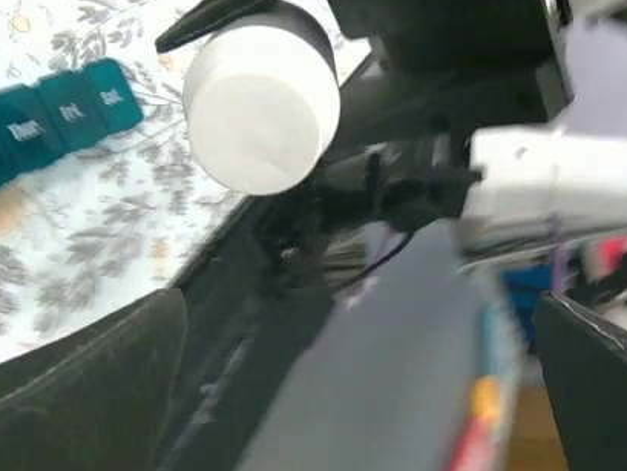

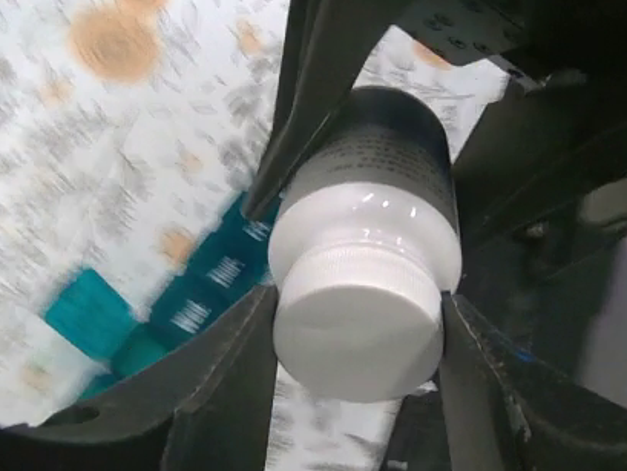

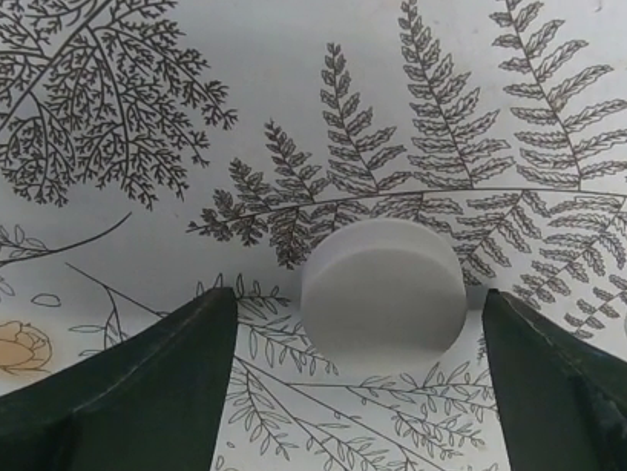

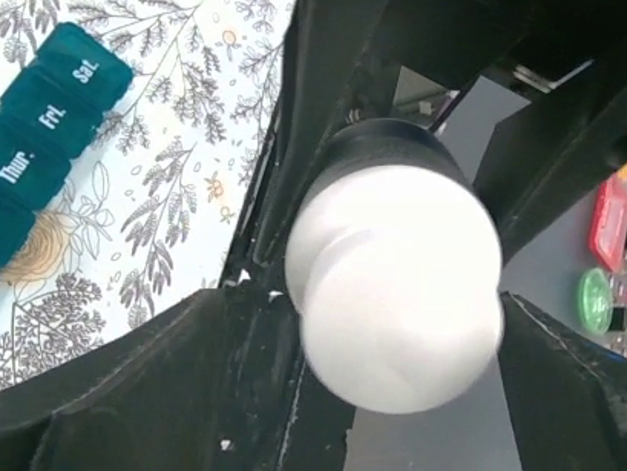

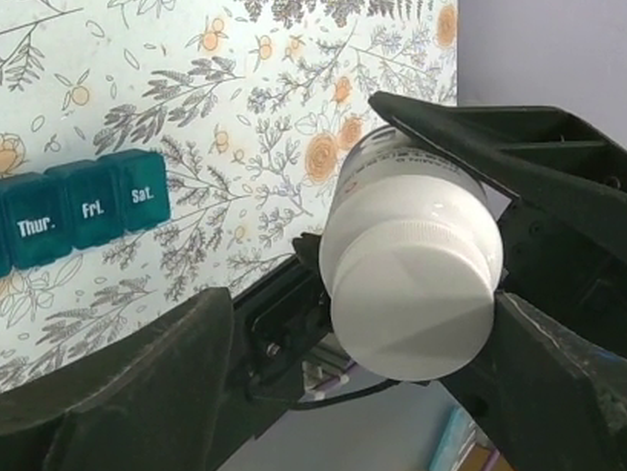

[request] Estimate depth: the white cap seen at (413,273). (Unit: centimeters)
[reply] The white cap seen at (413,273) sits about 13.8 cm away.
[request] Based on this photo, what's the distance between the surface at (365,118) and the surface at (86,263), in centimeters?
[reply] Looks like 26.7 cm.
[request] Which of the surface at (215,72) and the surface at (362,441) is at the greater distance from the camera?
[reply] The surface at (362,441) lies farther out.
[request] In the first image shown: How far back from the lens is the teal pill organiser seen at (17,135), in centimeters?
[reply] Estimated at 29.4 cm.
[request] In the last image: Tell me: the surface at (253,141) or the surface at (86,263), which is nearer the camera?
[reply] The surface at (86,263) sits closer.
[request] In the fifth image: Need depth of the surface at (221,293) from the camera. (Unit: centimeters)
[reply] It's 14.3 cm away.
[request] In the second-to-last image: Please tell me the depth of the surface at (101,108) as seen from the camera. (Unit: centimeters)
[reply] Roughly 29.5 cm from the viewpoint.
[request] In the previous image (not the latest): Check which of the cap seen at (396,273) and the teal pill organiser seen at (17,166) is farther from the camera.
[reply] The teal pill organiser is further away.
